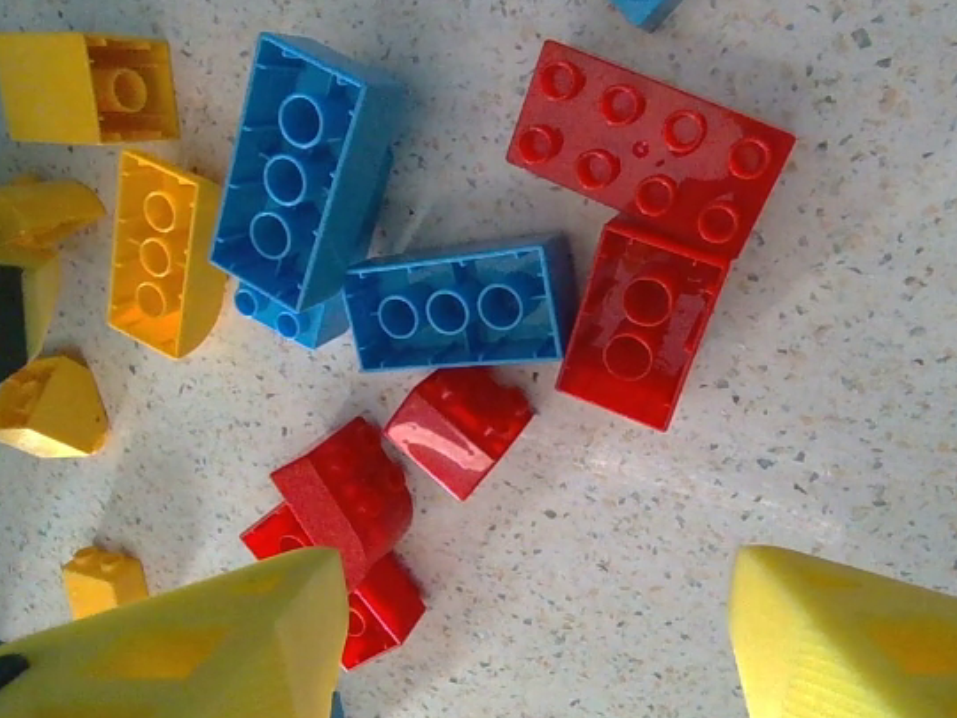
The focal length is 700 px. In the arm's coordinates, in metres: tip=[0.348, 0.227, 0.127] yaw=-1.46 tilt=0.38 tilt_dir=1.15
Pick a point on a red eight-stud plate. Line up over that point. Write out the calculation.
Red eight-stud plate: pixel (651, 148)
Going straight down, the gripper lands at: (652, 364)
Gap right in the picture ≈ -0.003 m
Gap up in the picture ≈ 0.054 m
Picture right, in the arm's axes = (cos(yaw), sin(yaw)) = (cos(-1.46), sin(-1.46)) = (0.111, -0.994)
Picture up, in the arm's axes = (-sin(yaw), cos(yaw)) = (0.994, 0.111)
Move = gap right × picture right + gap up × picture up = -0.003 × (0.111, -0.994) + 0.054 × (0.994, 0.111) = (0.053, 0.009) m
Goal = tip + move = (0.348, 0.227) + (0.053, 0.009) = (0.401, 0.236) m
Length of the move = √(0.053² + 0.009²) = 0.054 m
Lined up before the move (within 0.02 m)? 0.054 ≥ 0.02, so no
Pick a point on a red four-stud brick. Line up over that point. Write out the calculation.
Red four-stud brick: pixel (638, 325)
Going straight down, the gripper lands at: (652, 364)
Gap right in the picture ≈ -0.004 m
Gap up in the picture ≈ 0.009 m
Picture right, in the arm's axes = (cos(yaw), sin(yaw)) = (cos(-1.46), sin(-1.46)) = (0.111, -0.994)
Picture up, in the arm's axes = (-sin(yaw), cos(yaw)) = (0.994, 0.111)
Move = gap right × picture right + gap up × picture up = -0.004 × (0.111, -0.994) + 0.009 × (0.994, 0.111) = (0.009, 0.005) m
Goal = tip + move = (0.348, 0.227) + (0.009, 0.005) = (0.357, 0.232) m
Length of the move = √(0.009² + 0.005²) = 0.010 m
Lined up before the move (within 0.02 m)? 0.010 < 0.02, so yes
